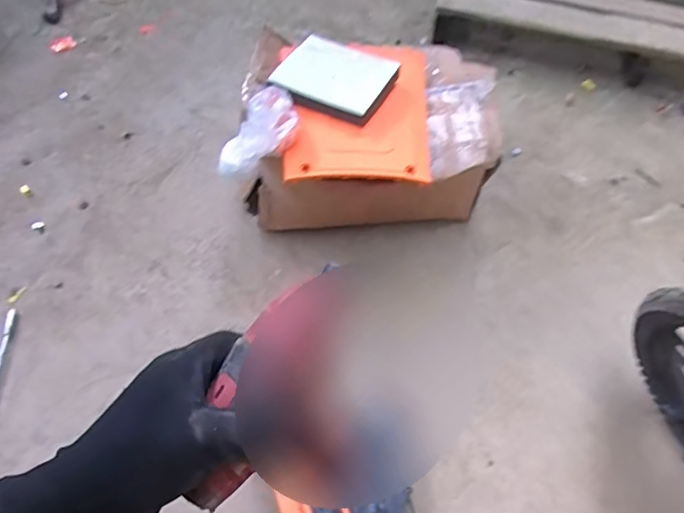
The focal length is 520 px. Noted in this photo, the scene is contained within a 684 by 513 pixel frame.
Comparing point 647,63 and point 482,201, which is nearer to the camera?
point 482,201

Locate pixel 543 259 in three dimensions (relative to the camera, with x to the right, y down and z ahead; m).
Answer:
(0.407, 0.006, 1.045)

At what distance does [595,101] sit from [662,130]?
0.18 meters

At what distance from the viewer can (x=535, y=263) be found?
1.04 metres

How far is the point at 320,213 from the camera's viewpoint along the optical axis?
3.285ft

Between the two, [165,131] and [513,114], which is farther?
[513,114]

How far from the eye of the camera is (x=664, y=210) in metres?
1.16

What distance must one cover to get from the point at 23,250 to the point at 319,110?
620mm

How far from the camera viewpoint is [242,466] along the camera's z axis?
30.3 centimetres

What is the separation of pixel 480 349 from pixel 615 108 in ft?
2.79

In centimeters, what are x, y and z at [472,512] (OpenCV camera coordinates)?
(19.2, 37.6, 76.1)

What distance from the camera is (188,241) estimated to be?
1.00 m

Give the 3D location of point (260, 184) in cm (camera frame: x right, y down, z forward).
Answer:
(-15.3, -13.4, 97.1)

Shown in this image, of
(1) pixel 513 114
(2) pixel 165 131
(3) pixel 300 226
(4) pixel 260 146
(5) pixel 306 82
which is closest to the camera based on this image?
(4) pixel 260 146

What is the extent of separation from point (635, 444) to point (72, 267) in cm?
102.2

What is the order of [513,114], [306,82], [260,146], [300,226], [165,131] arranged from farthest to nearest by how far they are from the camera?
1. [513,114]
2. [165,131]
3. [300,226]
4. [306,82]
5. [260,146]

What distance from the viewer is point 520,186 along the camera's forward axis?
1.16m

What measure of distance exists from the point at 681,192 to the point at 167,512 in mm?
1239

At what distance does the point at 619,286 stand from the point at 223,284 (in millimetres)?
769

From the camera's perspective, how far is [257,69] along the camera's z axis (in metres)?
0.95

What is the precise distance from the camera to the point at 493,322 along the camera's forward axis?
95.7cm

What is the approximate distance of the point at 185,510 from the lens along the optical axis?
73.9 cm
